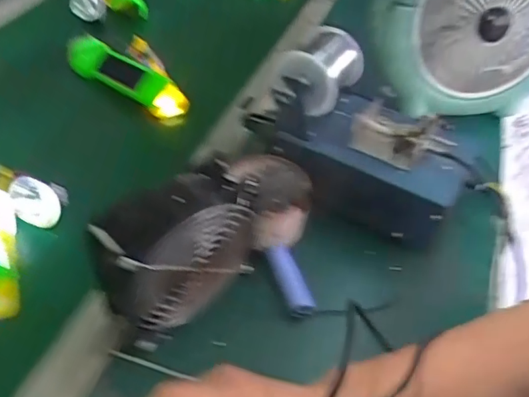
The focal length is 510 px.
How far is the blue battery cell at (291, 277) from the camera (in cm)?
43.4
